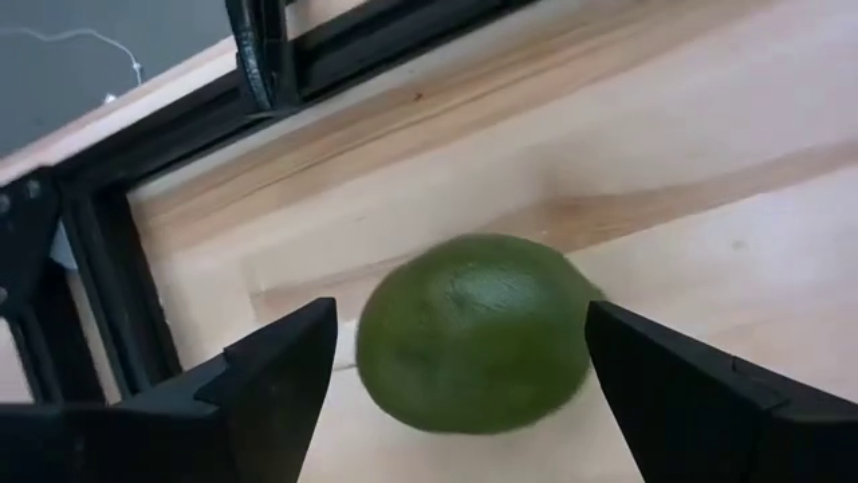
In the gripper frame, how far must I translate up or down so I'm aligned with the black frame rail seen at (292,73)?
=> Up by 0.06 m.
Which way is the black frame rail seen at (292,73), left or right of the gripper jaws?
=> Left.
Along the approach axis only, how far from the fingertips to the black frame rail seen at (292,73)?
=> Roughly 0.08 m.
